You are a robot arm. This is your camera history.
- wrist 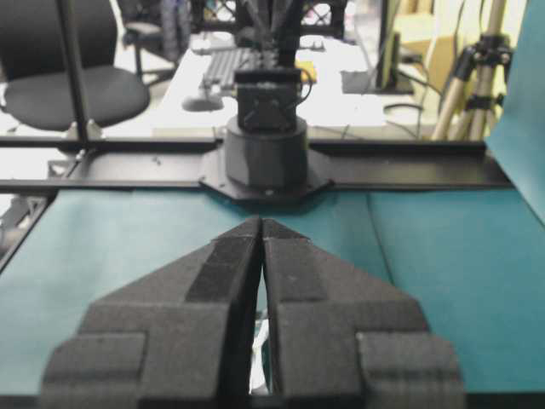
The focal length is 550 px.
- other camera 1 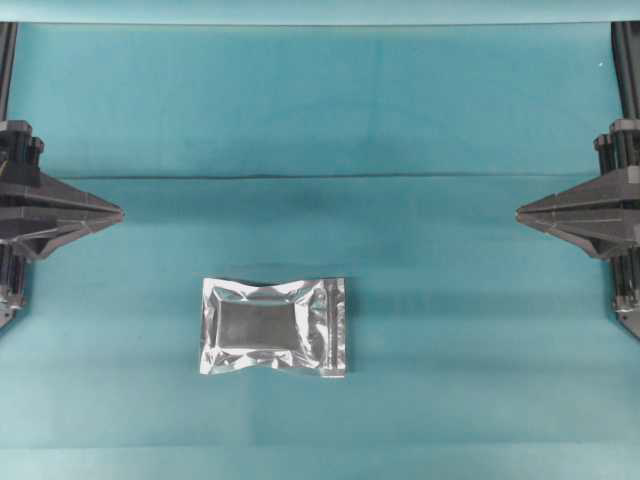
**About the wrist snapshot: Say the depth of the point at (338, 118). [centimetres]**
116.1 centimeters.

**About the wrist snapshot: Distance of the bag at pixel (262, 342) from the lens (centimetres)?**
53.3 centimeters.

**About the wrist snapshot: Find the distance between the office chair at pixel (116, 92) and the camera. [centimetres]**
193.8 centimeters.

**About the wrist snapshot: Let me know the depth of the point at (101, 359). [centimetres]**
7.8 centimeters.

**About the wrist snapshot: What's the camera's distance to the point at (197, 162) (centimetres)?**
91.1 centimeters.

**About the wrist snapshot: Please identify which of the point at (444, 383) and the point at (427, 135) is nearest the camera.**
The point at (444, 383).

